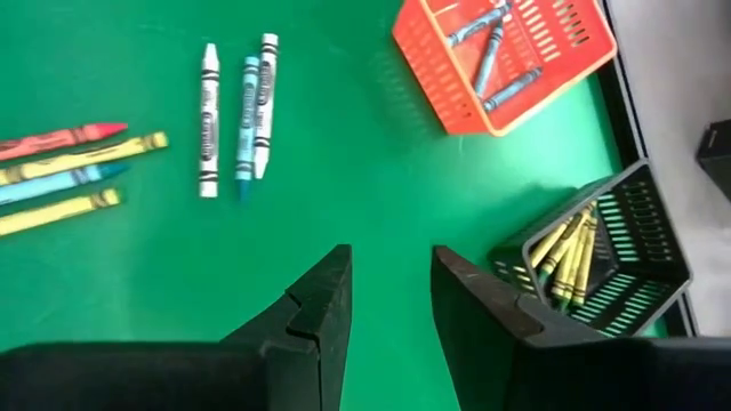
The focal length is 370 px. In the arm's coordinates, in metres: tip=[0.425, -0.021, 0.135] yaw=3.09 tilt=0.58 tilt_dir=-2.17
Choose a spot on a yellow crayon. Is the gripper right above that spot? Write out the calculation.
Yellow crayon: at (18, 172)
Where the gripper would land: (312, 257)
Error right in the picture ~ -0.150 m
Error up in the picture ~ 0.042 m
Picture right, in the arm's axes = (cos(yaw), sin(yaw)) = (cos(3.09), sin(3.09)) = (-0.999, 0.052)
Picture up, in the arm's axes = (-sin(yaw), cos(yaw)) = (-0.052, -0.999)
Move = error right * picture right + error up * picture up = -0.150 * (-0.999, 0.052) + 0.042 * (-0.052, -0.999) = (0.148, -0.050) m
Goal = tip + move = (0.425, -0.021) + (0.148, -0.050) = (0.573, -0.071) m
Length of the move = sqrt(0.148**2 + (-0.050)**2) = 0.156 m
Lined up (within 0.02 m)? 0.156 >= 0.02, so no
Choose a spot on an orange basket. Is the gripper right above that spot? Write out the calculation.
Orange basket: at (560, 40)
Where the gripper would land: (312, 257)
Error right in the picture ~ 0.201 m
Error up in the picture ~ 0.178 m
Picture right, in the arm's axes = (cos(yaw), sin(yaw)) = (cos(3.09), sin(3.09)) = (-0.999, 0.052)
Picture up, in the arm's axes = (-sin(yaw), cos(yaw)) = (-0.052, -0.999)
Move = error right * picture right + error up * picture up = 0.201 * (-0.999, 0.052) + 0.178 * (-0.052, -0.999) = (-0.210, -0.167) m
Goal = tip + move = (0.425, -0.021) + (-0.210, -0.167) = (0.215, -0.188) m
Length of the move = sqrt((-0.210)**2 + (-0.167)**2) = 0.268 m
Lined up (within 0.02 m)? 0.268 >= 0.02, so no
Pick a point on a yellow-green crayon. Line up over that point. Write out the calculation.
Yellow-green crayon: at (583, 275)
Where the gripper would land: (312, 257)
Error right in the picture ~ 0.233 m
Error up in the picture ~ -0.018 m
Picture right, in the arm's axes = (cos(yaw), sin(yaw)) = (cos(3.09), sin(3.09)) = (-0.999, 0.052)
Picture up, in the arm's axes = (-sin(yaw), cos(yaw)) = (-0.052, -0.999)
Move = error right * picture right + error up * picture up = 0.233 * (-0.999, 0.052) + (-0.018) * (-0.052, -0.999) = (-0.232, 0.030) m
Goal = tip + move = (0.425, -0.021) + (-0.232, 0.030) = (0.193, 0.009) m
Length of the move = sqrt((-0.232)**2 + 0.030**2) = 0.234 m
Lined up before moving (within 0.02 m)? 0.234 >= 0.02, so no
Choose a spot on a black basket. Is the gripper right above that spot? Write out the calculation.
Black basket: at (641, 273)
Where the gripper would land: (312, 257)
Error right in the picture ~ 0.291 m
Error up in the picture ~ -0.017 m
Picture right, in the arm's axes = (cos(yaw), sin(yaw)) = (cos(3.09), sin(3.09)) = (-0.999, 0.052)
Picture up, in the arm's axes = (-sin(yaw), cos(yaw)) = (-0.052, -0.999)
Move = error right * picture right + error up * picture up = 0.291 * (-0.999, 0.052) + (-0.017) * (-0.052, -0.999) = (-0.290, 0.032) m
Goal = tip + move = (0.425, -0.021) + (-0.290, 0.032) = (0.135, 0.011) m
Length of the move = sqrt((-0.290)**2 + 0.032**2) = 0.292 m
Lined up (within 0.02 m)? 0.292 >= 0.02, so no
